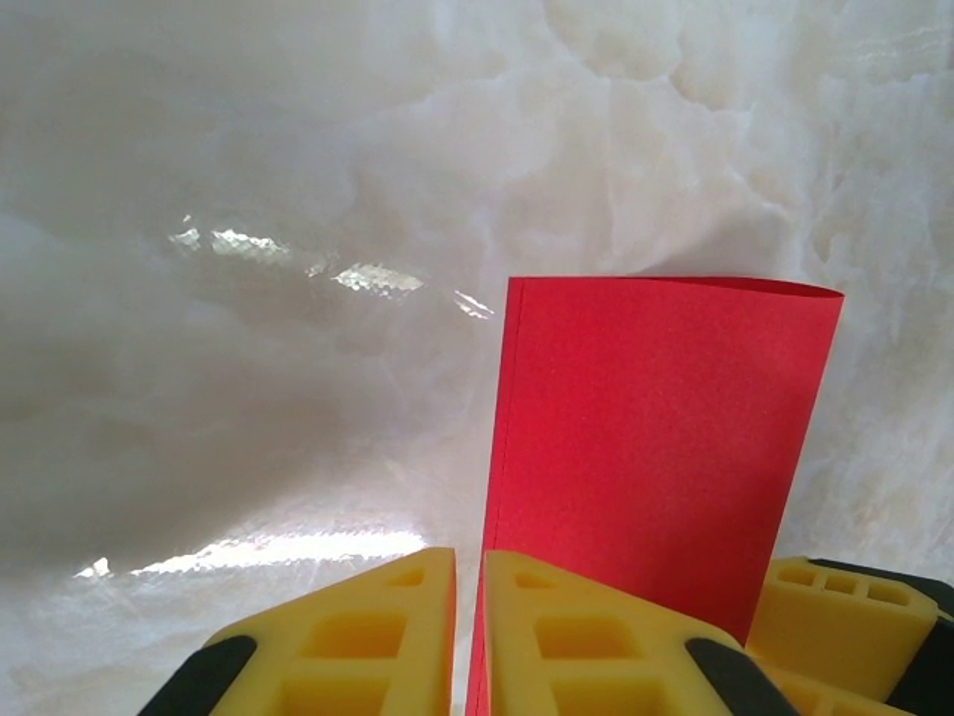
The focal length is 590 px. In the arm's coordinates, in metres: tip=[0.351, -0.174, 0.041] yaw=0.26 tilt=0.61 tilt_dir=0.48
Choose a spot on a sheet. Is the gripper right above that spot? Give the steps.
Sheet: at (649, 449)
Spot straight below the gripper: (394, 500)
Offset right in the image ≈ 0.064 m
Offset up in the image ≈ -0.002 m
Image right, in the arm's axes = (cos(yaw), sin(yaw)) = (cos(0.26), sin(0.26)) = (0.966, 0.257)
Image up, in the arm's axes = (-sin(yaw), cos(yaw)) = (-0.257, 0.966)
Move = offset right × image right + offset up × image up = 0.064 × (0.966, 0.257) + (-0.002) × (-0.257, 0.966) = (0.062, 0.015) m
Goal = tip + move = (0.351, -0.174) + (0.062, 0.015) = (0.413, -0.159) m
Distance to move = √(0.062² + 0.015²) = 0.064 m
Lined up (within 0.02 m)? 0.064 ≥ 0.02, so no
